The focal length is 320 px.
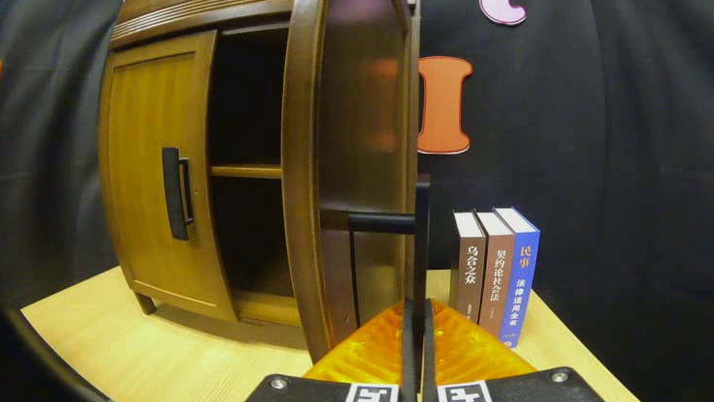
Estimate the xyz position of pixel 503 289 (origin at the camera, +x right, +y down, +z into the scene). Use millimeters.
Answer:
(235, 176, 457)

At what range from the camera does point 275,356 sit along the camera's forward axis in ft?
1.69

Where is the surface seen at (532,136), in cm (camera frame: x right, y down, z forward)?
(53.7, -21.2, 81.8)

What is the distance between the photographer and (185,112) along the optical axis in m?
0.40

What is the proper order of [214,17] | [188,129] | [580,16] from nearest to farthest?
[214,17], [188,129], [580,16]

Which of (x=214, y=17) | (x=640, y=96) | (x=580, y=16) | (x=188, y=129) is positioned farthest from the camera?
(x=580, y=16)

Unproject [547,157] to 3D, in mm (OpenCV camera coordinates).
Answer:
(589, -137, 823)

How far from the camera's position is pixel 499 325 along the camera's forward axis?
1.590 ft

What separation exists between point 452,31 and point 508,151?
0.47m

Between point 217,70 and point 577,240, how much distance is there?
1.12 metres

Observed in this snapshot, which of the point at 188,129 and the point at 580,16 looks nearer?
the point at 188,129

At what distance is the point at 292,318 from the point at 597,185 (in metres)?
0.98

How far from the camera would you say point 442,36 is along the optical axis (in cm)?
79.3

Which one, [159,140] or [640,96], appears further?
[640,96]

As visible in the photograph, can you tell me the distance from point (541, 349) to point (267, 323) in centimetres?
51.5

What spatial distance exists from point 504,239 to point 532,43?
779mm

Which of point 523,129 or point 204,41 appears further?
point 523,129

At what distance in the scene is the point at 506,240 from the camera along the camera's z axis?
430mm

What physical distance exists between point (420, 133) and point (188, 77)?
0.66m

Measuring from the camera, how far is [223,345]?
1.738ft

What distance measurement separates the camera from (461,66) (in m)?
0.81

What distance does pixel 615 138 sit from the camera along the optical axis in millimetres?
713

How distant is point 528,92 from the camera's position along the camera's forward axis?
78.8 cm
